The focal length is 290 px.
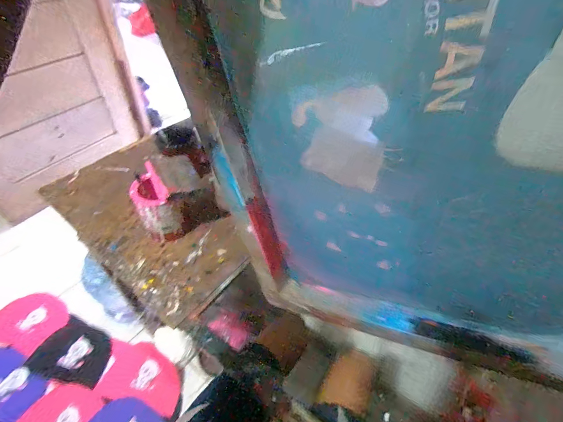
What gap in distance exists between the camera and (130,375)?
42.57 inches

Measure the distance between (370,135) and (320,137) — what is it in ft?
0.159

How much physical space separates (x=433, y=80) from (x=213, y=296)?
1.909 feet

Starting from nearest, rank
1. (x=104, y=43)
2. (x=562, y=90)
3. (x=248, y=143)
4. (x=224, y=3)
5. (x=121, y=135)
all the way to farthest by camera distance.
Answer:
1. (x=562, y=90)
2. (x=224, y=3)
3. (x=248, y=143)
4. (x=104, y=43)
5. (x=121, y=135)

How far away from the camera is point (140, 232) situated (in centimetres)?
74.7

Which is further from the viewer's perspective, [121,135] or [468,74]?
[121,135]

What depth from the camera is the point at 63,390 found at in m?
1.043

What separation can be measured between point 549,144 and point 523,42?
8.4 cm

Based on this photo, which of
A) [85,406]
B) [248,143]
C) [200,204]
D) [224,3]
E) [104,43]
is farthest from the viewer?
[104,43]

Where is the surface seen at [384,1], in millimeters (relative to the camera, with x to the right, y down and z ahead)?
(73, -147, 206)

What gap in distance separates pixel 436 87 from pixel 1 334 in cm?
158.7

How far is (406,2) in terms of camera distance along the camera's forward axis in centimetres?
20.0

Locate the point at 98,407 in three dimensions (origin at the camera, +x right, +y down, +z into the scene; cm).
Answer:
(-63.7, 68.4, 101.9)

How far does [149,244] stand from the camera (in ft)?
2.407

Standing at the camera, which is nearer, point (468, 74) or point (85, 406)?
point (468, 74)

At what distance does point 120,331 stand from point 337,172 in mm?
1237

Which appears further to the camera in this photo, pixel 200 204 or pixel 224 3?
pixel 200 204

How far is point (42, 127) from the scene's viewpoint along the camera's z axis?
1.384m

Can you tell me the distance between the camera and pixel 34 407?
3.265 ft

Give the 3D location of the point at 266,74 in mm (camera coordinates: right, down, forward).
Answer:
(-14, -128, 275)

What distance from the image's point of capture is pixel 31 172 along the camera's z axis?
146.3 cm

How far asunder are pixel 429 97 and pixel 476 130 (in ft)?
0.148

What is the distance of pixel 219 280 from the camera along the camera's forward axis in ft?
2.189
